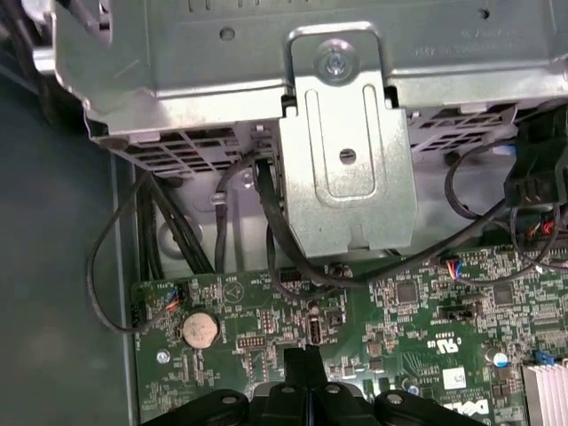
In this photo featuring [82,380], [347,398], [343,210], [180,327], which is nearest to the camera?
[347,398]

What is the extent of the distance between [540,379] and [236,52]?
9.22 inches

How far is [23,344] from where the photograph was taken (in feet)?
0.404

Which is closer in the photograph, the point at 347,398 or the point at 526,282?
the point at 347,398

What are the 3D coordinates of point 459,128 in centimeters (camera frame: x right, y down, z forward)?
(8.8, -4.4, 17.3)

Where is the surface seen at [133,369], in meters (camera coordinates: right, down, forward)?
(-0.086, 0.088, 0.201)

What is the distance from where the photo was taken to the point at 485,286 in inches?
8.25

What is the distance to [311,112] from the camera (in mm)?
133

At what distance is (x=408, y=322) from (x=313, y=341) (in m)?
0.058

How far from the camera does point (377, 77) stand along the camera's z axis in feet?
0.439

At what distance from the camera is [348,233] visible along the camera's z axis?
0.424 ft

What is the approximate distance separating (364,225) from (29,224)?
0.127 m

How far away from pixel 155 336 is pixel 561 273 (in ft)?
0.806

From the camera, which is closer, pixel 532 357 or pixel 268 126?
pixel 268 126

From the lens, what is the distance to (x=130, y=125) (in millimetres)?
133

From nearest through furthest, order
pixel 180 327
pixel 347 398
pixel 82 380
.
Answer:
pixel 347 398 < pixel 82 380 < pixel 180 327

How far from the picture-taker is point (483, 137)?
0.194 meters

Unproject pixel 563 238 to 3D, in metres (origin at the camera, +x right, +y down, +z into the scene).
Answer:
(0.167, 0.013, 0.207)

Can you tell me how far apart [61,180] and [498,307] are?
0.244 metres

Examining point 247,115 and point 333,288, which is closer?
point 247,115

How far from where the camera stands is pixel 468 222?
22.4 cm

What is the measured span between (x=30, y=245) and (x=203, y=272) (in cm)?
10.0

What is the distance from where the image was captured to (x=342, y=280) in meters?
0.174
